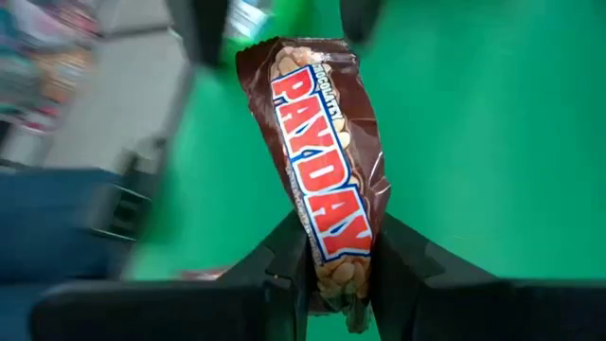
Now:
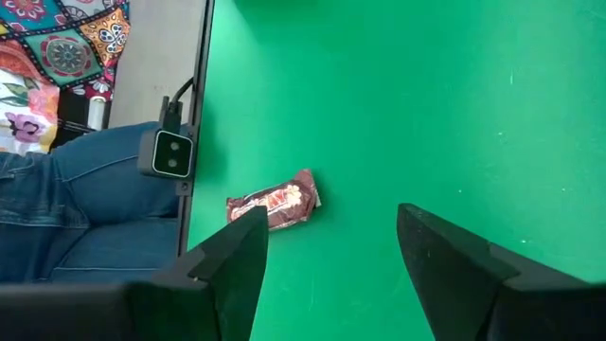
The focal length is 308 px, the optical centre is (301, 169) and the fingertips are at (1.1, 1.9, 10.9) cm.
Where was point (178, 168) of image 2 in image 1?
[125, 229]
